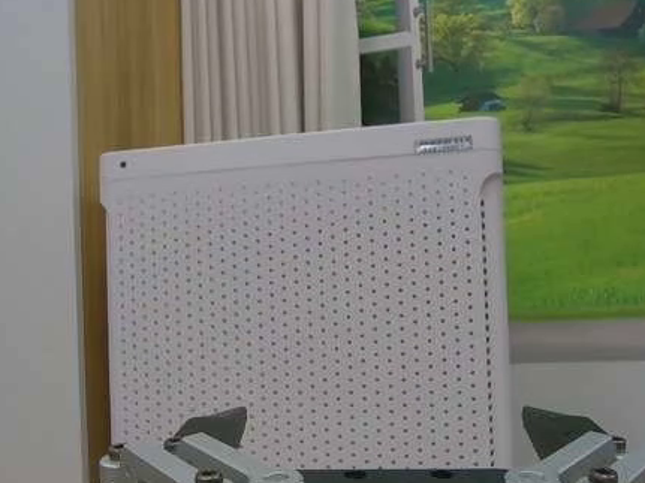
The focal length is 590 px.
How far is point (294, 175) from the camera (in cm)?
76.0
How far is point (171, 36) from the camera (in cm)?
114.0
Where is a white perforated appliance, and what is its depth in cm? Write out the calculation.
Position in the image: (309, 278)
Endpoints: (110, 308), (504, 291)
Size in the image = √((504 - 110)² + (308 - 291)²) = 394 px
True size ≈ 53.3 cm
Distance = focal length · true size / size in the image = 590 · 53.3 / 394 = 79.8 cm
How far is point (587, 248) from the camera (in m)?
1.165
